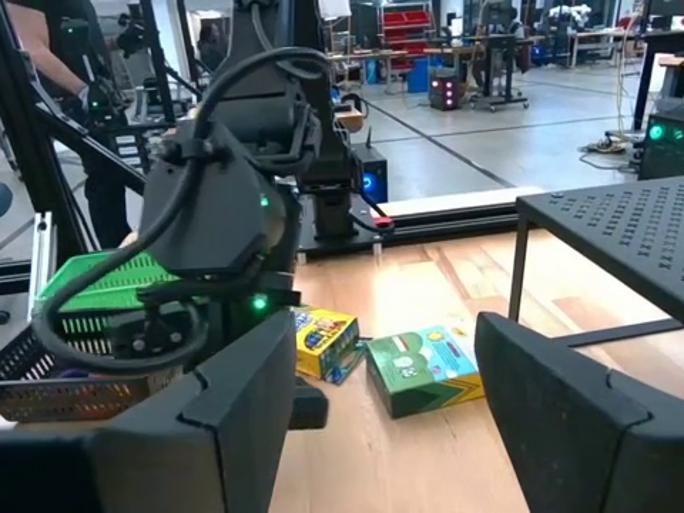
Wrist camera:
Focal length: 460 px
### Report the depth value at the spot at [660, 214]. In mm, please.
~314 mm

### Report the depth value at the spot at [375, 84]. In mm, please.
~5919 mm

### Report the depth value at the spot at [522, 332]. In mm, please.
~89 mm

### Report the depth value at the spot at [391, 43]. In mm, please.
~5304 mm

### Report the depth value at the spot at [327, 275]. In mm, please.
~601 mm

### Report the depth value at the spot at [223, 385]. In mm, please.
~69 mm

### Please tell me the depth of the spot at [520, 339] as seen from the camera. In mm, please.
~87 mm

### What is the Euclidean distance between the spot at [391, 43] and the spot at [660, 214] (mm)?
~5561 mm

